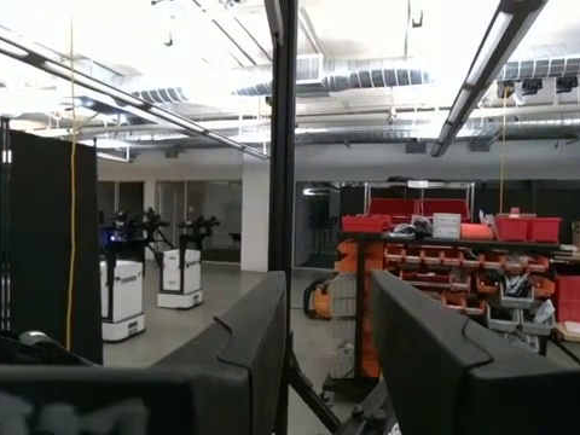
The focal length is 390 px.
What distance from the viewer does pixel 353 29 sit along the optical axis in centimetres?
340.5

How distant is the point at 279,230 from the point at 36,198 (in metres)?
1.733

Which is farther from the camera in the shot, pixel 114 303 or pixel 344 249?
pixel 114 303

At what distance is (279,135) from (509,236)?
5.879 feet

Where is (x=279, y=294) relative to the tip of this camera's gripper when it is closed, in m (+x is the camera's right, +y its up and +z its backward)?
(-0.012, 0.002, 0.023)

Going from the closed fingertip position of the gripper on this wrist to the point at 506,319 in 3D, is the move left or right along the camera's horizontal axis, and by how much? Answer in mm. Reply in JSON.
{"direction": "right", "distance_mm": 1100}

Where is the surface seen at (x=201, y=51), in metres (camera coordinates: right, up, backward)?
(-0.834, 1.557, -3.644)

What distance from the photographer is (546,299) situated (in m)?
1.960

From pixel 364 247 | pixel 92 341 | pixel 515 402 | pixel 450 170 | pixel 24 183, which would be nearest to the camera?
pixel 515 402

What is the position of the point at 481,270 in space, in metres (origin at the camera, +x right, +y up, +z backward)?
(1.018, -0.280, -2.071)

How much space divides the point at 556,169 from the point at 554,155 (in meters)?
0.187

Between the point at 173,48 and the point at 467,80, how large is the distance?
2.570 metres

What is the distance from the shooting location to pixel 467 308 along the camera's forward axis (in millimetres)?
2099

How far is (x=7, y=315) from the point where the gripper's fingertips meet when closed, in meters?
2.203

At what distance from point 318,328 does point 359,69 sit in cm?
258.6

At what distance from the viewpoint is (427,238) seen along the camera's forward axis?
2.149m

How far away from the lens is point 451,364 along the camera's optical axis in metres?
0.061

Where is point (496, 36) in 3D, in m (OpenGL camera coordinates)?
(1.129, 0.991, -2.132)

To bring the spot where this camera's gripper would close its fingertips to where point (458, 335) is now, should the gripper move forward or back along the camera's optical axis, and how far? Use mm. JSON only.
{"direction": "back", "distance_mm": 42}

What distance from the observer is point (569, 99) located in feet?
13.728

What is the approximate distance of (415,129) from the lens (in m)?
4.651

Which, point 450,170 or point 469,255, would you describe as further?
point 450,170

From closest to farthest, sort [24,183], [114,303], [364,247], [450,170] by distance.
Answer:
[24,183]
[364,247]
[114,303]
[450,170]

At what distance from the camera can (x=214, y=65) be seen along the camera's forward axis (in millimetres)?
3850

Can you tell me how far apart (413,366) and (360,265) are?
2618 millimetres

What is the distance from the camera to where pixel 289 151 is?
70.3 cm

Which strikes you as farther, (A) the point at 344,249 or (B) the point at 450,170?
(B) the point at 450,170
